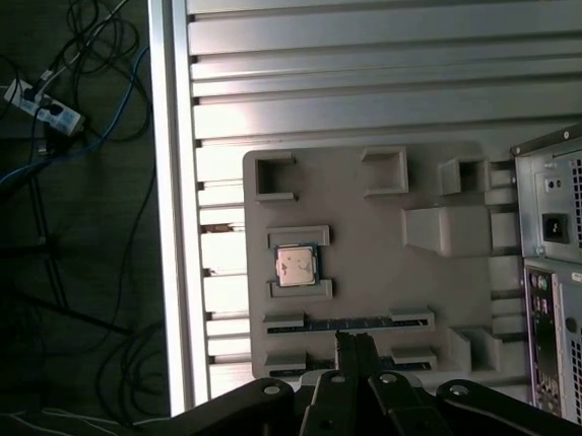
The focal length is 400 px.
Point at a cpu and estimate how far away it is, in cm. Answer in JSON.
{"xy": [296, 267], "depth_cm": 34.9}
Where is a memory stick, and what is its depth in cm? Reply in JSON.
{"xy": [345, 323], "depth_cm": 35.2}
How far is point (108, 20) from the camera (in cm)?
122.7
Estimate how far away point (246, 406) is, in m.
0.10
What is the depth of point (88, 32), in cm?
122.5
